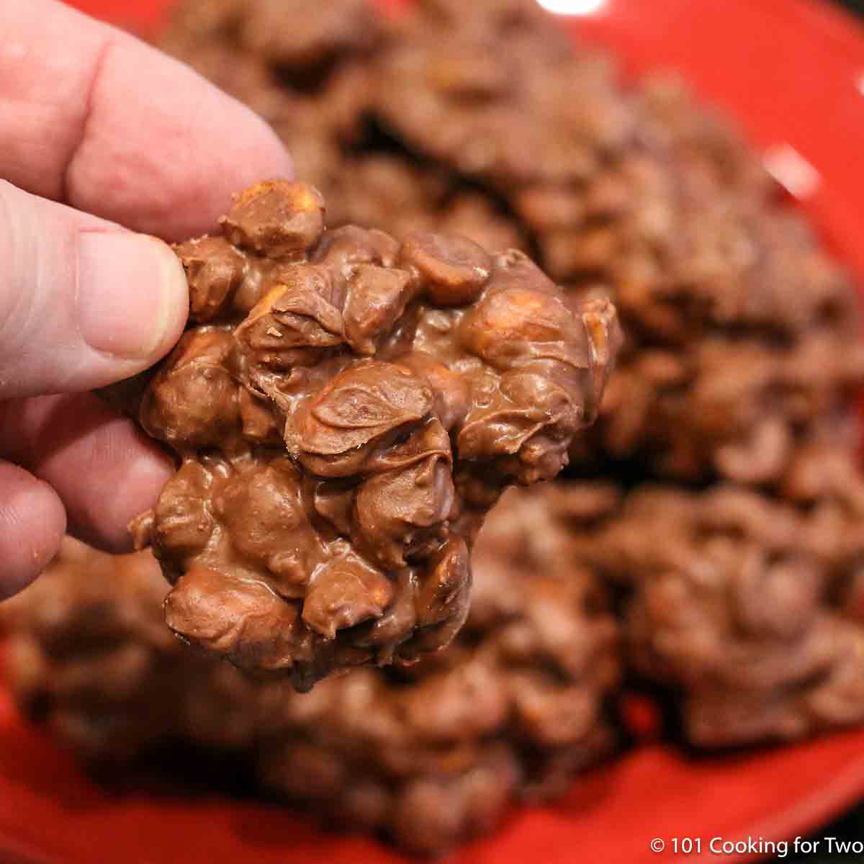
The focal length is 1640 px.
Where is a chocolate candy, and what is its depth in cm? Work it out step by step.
Position in the image: (351, 429)
Edges: (213, 651), (472, 243)
Size in pixels = √((472 − 213)² + (651 − 243)²) = 483 px
Real size ≈ 5.3 cm
Distance from the camera = focal length × real size / size in pixels = 1640 × 5.3 / 483 = 18.0 cm
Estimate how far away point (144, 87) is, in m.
0.221
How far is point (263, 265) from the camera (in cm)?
18.5
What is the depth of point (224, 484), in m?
0.184
